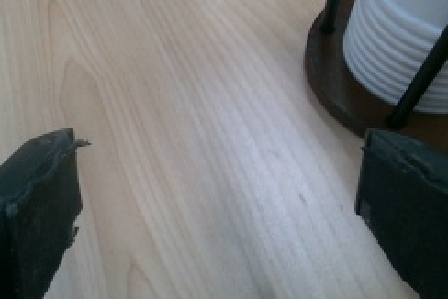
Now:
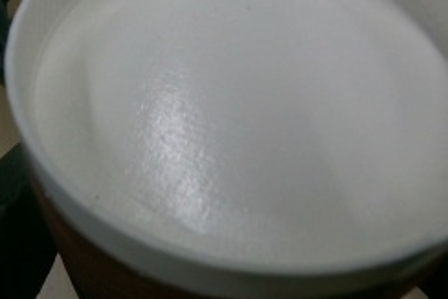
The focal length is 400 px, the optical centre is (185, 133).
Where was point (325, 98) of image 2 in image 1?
out of view
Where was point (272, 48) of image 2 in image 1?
out of view
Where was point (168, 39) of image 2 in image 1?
out of view
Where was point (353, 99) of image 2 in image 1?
out of view
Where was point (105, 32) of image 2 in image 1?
out of view
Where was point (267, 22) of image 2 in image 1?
out of view
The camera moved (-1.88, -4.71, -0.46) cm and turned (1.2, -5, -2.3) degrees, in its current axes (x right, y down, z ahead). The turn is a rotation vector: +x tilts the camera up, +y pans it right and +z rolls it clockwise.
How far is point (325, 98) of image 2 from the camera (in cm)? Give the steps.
In image 1: out of view, so can't triangulate
Depth by eye ≈ 7.5 cm
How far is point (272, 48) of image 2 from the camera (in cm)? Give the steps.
In image 1: out of view, so can't triangulate
Depth by eye ≈ 8.0 cm
